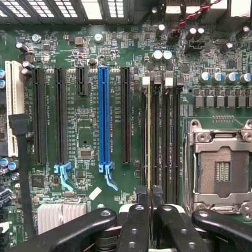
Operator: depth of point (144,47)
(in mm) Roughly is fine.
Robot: 199
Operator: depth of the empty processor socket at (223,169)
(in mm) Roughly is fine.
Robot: 200
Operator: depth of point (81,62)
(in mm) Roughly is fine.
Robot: 201
